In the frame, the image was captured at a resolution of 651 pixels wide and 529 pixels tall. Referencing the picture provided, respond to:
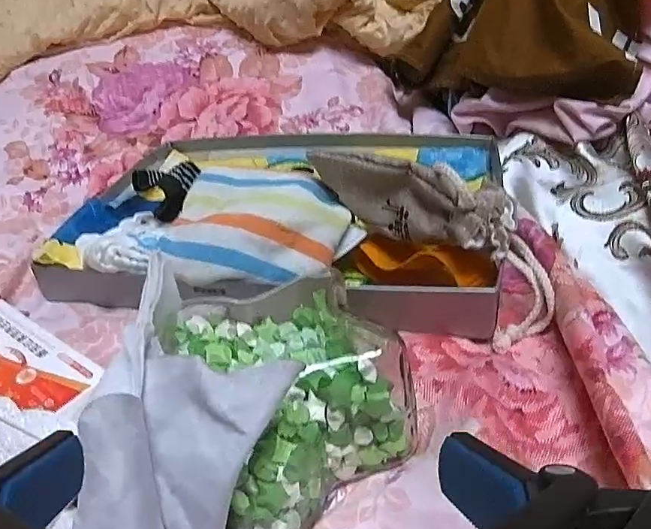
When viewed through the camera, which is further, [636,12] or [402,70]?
[402,70]

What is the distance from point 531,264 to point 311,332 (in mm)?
145

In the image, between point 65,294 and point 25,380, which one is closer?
point 25,380

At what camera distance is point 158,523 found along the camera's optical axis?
0.196 metres

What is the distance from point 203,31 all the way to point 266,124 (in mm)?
189

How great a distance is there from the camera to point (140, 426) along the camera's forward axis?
8.16 inches

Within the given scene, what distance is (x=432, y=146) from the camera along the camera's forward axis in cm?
53.4

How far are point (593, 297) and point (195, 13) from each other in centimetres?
62.5

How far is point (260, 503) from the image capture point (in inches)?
8.45

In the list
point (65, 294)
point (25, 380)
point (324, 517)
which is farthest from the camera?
point (65, 294)

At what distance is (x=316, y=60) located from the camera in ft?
2.245

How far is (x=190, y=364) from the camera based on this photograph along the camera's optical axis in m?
0.216

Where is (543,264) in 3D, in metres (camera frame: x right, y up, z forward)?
(0.141, 0.001, 0.342)

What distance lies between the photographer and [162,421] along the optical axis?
21.6cm

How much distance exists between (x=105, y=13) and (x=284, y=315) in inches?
23.55

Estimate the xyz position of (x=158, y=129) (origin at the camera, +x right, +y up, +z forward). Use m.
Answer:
(-0.193, 0.161, 0.625)

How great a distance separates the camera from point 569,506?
0.075 m

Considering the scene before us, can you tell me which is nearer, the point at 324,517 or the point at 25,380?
the point at 324,517

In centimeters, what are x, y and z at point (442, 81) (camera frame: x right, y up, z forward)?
(13.4, 20.5, 59.5)

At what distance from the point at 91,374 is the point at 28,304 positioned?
169 mm

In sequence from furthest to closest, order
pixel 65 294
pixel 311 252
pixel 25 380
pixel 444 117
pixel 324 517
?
pixel 444 117 > pixel 65 294 > pixel 311 252 > pixel 25 380 > pixel 324 517

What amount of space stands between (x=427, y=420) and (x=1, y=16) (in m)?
0.816

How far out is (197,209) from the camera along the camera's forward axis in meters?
0.375
